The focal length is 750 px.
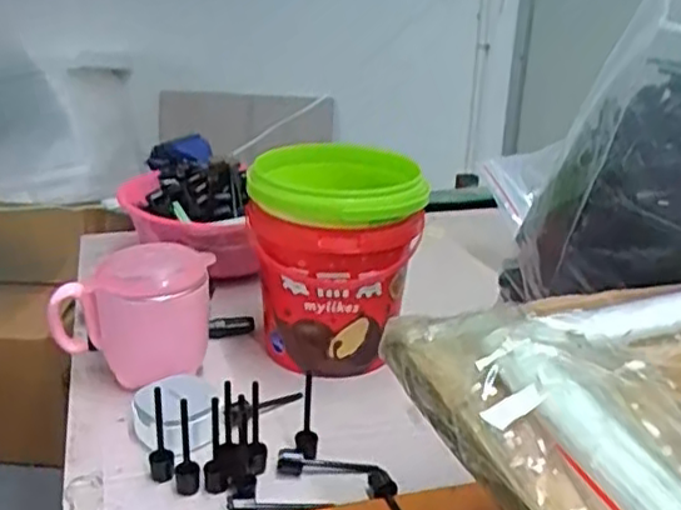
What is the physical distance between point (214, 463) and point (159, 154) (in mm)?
484

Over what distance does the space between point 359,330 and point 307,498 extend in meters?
0.146

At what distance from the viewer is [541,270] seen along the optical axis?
0.506 m

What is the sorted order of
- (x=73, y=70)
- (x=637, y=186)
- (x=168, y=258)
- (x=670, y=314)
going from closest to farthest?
(x=670, y=314)
(x=637, y=186)
(x=168, y=258)
(x=73, y=70)

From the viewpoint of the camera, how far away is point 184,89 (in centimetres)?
175.4

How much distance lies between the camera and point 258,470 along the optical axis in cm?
46.2

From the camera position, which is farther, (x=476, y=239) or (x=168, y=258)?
(x=476, y=239)

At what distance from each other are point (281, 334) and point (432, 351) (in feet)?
0.822

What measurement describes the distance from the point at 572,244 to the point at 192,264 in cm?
25.8

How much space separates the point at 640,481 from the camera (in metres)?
0.246

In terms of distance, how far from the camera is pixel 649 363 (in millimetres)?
334

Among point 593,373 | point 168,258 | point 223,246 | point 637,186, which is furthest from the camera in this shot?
point 223,246

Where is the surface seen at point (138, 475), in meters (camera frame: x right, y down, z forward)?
(-0.125, 0.137, 0.465)

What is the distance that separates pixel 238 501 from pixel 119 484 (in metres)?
0.083

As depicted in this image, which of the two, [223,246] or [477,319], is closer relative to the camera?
[477,319]

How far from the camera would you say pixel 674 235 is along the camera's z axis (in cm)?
43.2

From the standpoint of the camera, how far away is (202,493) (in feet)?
1.476

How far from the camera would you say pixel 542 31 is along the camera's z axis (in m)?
1.713

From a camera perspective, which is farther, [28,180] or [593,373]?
[28,180]

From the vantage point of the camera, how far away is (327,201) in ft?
1.673

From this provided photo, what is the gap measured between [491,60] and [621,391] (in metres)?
1.535

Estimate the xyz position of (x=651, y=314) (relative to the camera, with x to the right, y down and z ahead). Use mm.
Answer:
(149, 28, 361)

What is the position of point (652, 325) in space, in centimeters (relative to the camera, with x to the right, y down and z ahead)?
(14.7, 3.3, 35.5)
